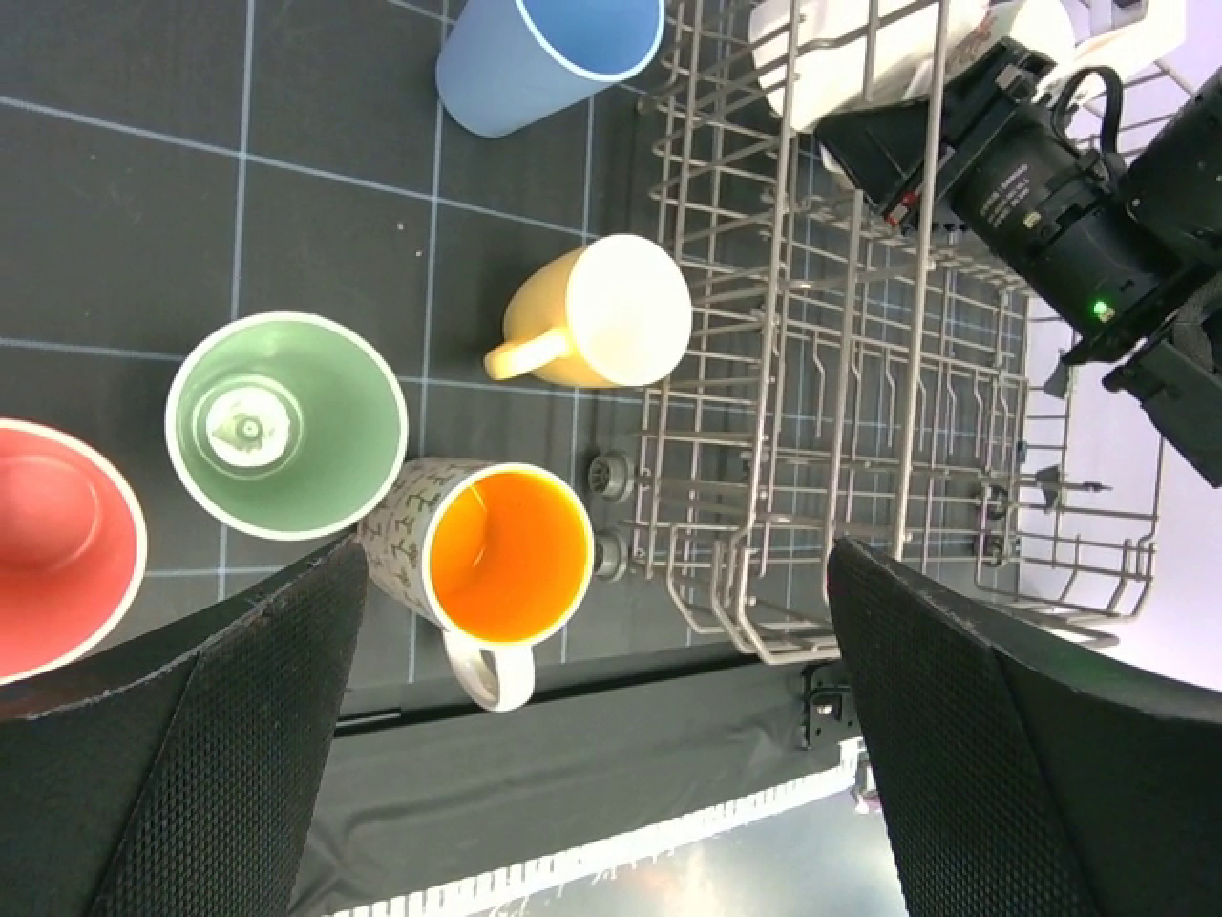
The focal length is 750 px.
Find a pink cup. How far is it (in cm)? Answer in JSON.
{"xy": [73, 535], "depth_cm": 35.1}
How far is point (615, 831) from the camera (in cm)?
52.6
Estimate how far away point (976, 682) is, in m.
0.091
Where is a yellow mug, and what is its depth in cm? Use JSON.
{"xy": [600, 319], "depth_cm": 38.8}
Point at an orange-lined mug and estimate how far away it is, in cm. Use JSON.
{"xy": [482, 545], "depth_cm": 45.1}
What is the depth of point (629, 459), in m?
0.495
